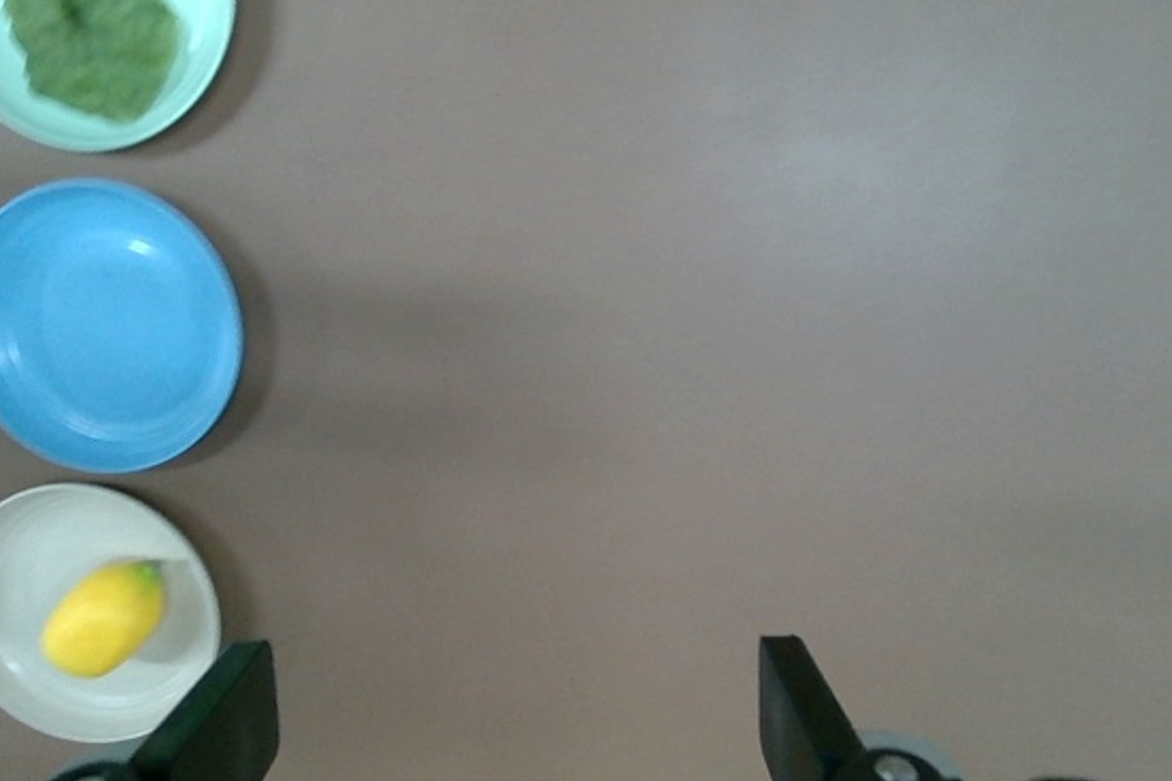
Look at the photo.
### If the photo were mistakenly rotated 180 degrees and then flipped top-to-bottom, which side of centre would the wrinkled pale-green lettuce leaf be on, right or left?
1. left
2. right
2

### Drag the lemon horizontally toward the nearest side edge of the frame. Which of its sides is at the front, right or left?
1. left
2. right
1

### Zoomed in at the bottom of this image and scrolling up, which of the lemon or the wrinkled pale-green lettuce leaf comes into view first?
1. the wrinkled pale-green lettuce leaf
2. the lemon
2

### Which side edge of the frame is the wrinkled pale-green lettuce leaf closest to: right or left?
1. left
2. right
1

